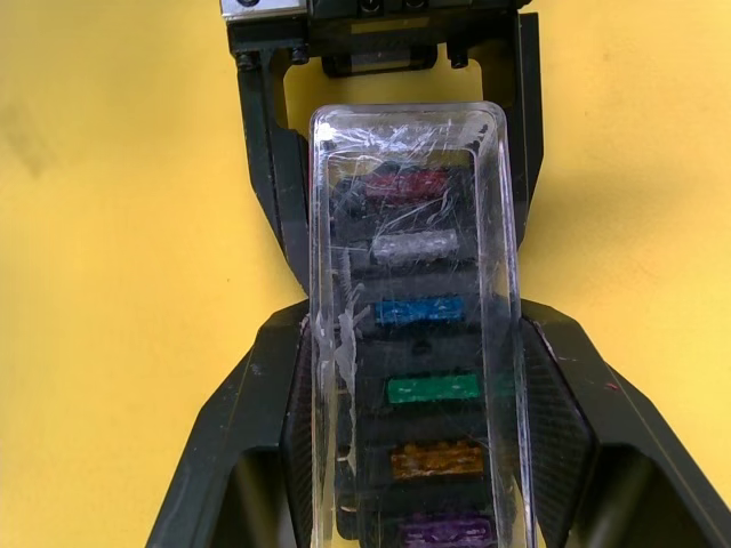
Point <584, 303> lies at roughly 0.13 meters from the camera.
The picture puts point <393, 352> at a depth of 0.09 meters.
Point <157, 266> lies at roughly 0.13 meters from the camera.
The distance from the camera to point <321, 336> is 0.09 meters.
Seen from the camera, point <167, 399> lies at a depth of 0.13 meters.
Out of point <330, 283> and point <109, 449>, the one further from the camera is point <109, 449>.
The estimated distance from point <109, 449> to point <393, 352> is 0.09 meters.
